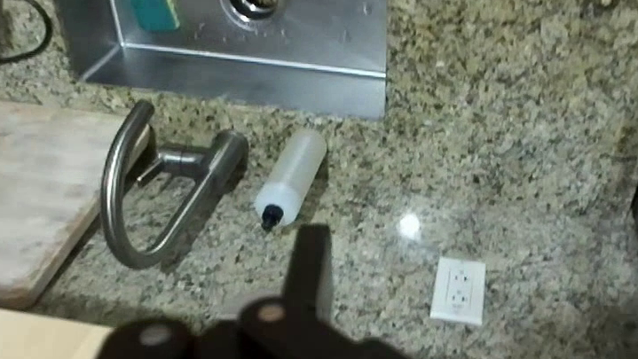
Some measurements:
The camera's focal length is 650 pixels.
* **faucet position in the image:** (173, 169)
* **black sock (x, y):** black sock not found
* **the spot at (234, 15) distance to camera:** 1129 mm
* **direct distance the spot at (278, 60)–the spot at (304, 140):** 203 mm
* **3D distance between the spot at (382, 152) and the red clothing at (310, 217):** not found
